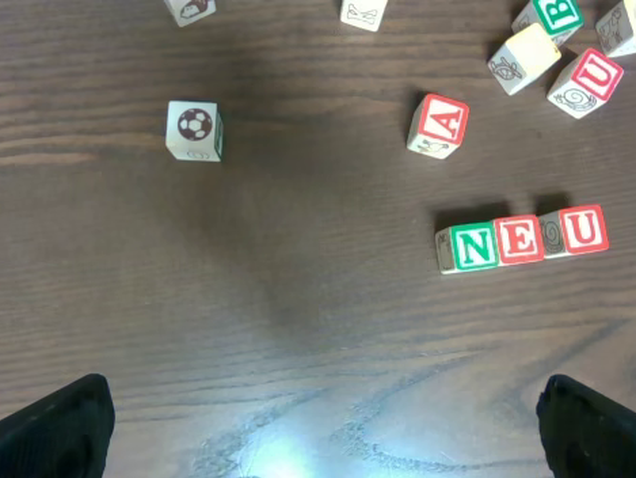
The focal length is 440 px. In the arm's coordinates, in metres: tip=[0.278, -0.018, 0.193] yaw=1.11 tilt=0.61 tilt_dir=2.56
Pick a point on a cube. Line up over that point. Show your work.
Cube: at (528, 53)
Going straight down, the gripper lands at: (294, 342)
Gap right in the image ≈ 0.154 m
Gap up in the image ≈ 0.194 m
Image right, in the arm's axes = (cos(yaw), sin(yaw)) = (cos(1.11), sin(1.11)) = (0.445, 0.896)
Image up, in the arm's axes = (-sin(yaw), cos(yaw)) = (-0.896, 0.445)
Move = gap right · image right + gap up · image up = 0.154 · (0.445, 0.896) + 0.194 · (-0.896, 0.445) = (-0.105, 0.224) m
New position = tip + move = (0.278, -0.018) + (-0.105, 0.224) = (0.173, 0.206) m
Length of the move = √((-0.105)² + 0.224²) = 0.247 m
Lined up already (within 0.02 m)? 0.247 ≥ 0.02, so no
